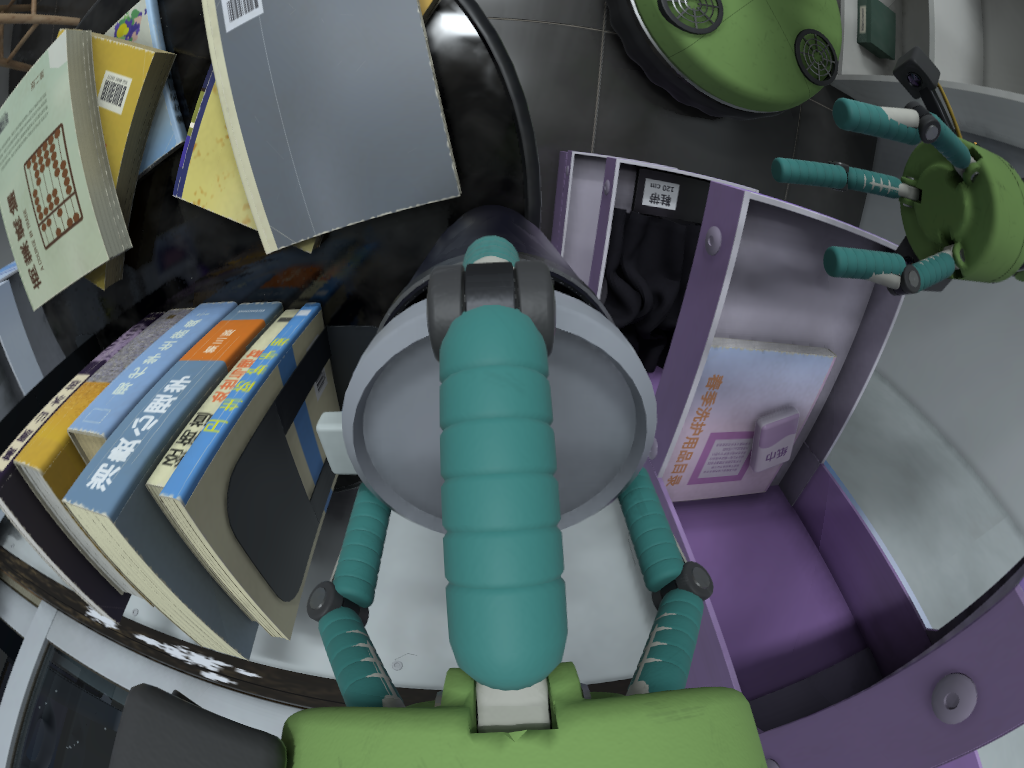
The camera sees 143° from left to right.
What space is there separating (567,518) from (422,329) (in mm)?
90

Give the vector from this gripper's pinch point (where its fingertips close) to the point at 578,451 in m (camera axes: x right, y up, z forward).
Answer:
(0.025, -0.007, -0.003)

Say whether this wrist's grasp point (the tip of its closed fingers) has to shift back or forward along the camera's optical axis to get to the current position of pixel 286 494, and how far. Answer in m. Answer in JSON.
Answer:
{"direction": "forward", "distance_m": 0.124}

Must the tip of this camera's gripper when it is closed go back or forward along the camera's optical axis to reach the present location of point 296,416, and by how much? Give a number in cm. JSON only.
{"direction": "forward", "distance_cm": 15.1}

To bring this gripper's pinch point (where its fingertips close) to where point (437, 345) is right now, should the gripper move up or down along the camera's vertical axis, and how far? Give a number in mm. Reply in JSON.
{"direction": "up", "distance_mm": 20}

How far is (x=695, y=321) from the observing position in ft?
1.006

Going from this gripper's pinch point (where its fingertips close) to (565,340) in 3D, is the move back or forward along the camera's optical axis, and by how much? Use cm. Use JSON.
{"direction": "back", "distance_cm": 2.5}

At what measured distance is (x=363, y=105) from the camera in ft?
0.699

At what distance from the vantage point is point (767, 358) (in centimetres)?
32.8

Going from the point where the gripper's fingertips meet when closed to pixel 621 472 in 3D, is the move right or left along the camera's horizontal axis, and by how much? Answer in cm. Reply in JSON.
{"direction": "right", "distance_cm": 4.1}

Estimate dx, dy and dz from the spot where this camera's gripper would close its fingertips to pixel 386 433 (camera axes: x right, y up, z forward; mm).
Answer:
(-35, 0, -11)

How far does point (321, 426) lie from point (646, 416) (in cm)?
9.8

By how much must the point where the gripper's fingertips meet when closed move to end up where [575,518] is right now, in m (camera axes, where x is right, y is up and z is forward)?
(0.027, -0.034, 0.012)

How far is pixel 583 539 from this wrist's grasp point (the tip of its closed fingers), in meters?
0.384

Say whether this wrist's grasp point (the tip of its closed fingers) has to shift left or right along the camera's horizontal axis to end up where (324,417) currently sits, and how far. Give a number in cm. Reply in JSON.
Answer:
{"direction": "left", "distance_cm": 5.5}

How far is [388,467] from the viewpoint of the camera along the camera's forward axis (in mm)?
129

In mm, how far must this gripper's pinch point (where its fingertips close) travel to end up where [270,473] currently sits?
191

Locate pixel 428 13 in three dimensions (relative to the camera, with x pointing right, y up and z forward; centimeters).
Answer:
(-5.8, 25.9, 20.0)

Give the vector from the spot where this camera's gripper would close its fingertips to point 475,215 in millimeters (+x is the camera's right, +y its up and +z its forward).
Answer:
(-18, 114, 94)

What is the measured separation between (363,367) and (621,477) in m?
0.090
